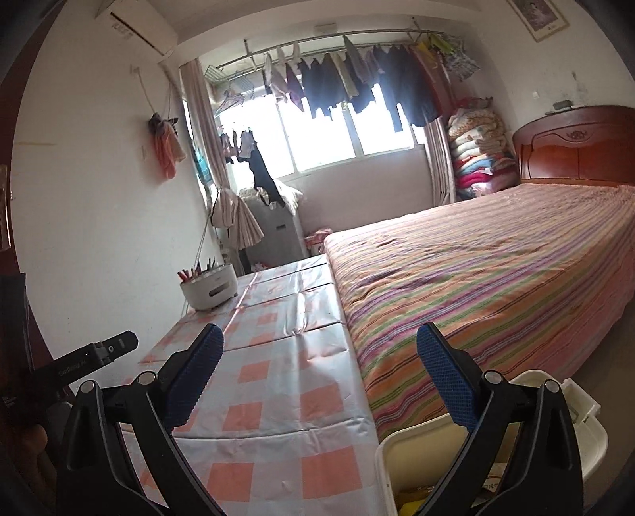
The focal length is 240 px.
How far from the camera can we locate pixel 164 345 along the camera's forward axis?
547 millimetres

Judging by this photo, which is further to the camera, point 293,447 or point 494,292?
point 494,292

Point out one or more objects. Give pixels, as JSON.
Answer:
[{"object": "cream trash bin", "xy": [396, 445]}]

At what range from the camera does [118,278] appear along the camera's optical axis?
67.0 cm

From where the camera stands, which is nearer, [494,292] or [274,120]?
[494,292]

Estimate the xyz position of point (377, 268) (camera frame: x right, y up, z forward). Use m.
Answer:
(0.167, -0.024, 0.692)

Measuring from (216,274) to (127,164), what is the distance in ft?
2.402

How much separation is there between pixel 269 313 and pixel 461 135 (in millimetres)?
2660

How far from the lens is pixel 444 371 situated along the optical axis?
0.080 m

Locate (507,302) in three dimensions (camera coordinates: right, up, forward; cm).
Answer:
(31.3, -7.0, 31.4)

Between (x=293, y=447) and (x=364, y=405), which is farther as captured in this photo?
(x=364, y=405)

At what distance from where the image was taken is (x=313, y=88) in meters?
1.951

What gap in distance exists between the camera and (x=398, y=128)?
2.247 m

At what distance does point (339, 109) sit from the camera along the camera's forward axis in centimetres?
247.4

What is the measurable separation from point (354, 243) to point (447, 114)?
7.789 feet

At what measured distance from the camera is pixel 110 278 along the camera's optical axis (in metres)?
0.631

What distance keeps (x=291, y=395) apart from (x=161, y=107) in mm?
1722

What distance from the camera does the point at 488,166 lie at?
5.971ft
